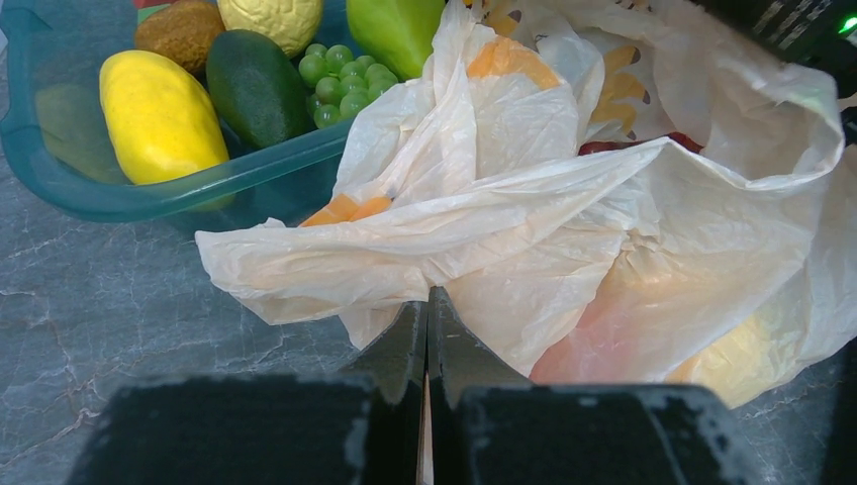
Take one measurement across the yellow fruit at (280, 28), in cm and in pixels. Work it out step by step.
Actual size ≈ 6.2 cm
Endpoints: (226, 28), (317, 28)
Size in pixels = 317 - 226 = 91 px
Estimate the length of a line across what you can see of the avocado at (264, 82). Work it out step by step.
Actual size ≈ 5.5 cm
Endpoints: (213, 101), (297, 70)
Size in pixels = √((297 - 213)² + (101 - 70)²) = 90 px
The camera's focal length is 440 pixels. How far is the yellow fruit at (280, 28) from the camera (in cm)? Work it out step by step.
Distance from the camera = focal length · actual size / size in pixels = 440 · 6.2 / 91 = 30.0 cm
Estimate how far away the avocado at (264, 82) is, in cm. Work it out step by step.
Distance from the camera = focal length · actual size / size in pixels = 440 · 5.5 / 90 = 26.9 cm
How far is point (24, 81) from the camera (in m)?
0.22
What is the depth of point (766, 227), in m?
0.15
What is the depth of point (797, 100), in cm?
14.4
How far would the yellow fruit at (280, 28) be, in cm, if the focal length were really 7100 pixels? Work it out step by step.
Distance from the camera = focal length · actual size / size in pixels = 7100 · 6.2 / 91 = 483.7 cm
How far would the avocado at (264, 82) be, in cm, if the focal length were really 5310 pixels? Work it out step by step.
Distance from the camera = focal length · actual size / size in pixels = 5310 · 5.5 / 90 = 324.5 cm
